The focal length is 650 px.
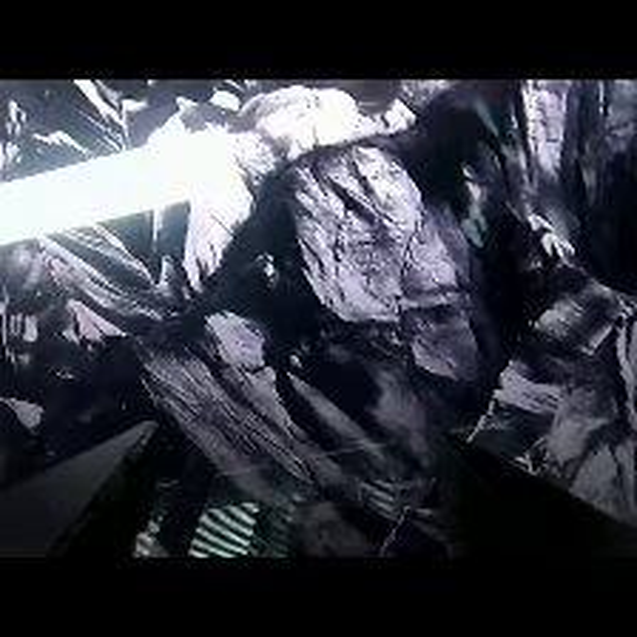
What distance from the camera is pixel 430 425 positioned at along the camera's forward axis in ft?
1.07

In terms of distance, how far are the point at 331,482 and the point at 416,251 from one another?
14.0cm

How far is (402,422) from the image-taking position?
1.080 feet

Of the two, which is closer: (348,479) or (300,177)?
(300,177)

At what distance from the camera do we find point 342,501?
363mm

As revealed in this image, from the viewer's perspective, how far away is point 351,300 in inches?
11.72

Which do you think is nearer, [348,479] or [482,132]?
[482,132]

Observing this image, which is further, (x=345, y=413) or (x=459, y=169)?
(x=345, y=413)

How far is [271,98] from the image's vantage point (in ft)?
0.84

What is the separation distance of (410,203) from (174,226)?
103mm

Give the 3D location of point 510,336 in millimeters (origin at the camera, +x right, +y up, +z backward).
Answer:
(106, 8, -297)

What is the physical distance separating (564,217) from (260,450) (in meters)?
0.19

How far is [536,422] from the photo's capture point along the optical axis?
0.32m

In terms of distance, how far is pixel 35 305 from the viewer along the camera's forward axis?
321 mm

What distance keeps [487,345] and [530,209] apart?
0.07 meters

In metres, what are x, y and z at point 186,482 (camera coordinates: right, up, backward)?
(-0.051, -0.072, -0.366)

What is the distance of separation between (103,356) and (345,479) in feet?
0.47

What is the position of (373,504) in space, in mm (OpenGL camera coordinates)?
(53, -84, -361)

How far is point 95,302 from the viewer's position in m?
0.32

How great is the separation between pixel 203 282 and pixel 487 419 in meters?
0.15

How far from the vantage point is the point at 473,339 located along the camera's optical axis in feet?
0.98
